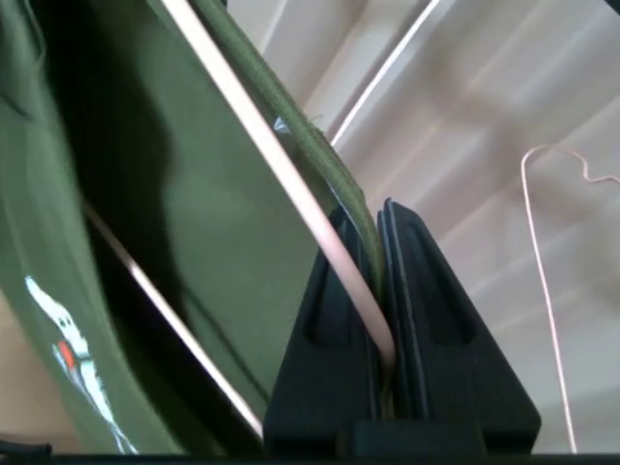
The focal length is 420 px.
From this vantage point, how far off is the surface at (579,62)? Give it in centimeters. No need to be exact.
About 45 cm from the camera.
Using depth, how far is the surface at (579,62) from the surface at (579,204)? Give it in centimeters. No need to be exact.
Around 18 cm, point to point.
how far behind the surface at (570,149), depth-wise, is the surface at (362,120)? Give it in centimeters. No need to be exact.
19 cm, approximately.
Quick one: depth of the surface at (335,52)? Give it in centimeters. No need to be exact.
The surface at (335,52) sits about 67 cm away.
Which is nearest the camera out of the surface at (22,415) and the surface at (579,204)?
Going with the surface at (579,204).
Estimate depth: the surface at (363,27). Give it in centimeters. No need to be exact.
Depth: 62 cm.
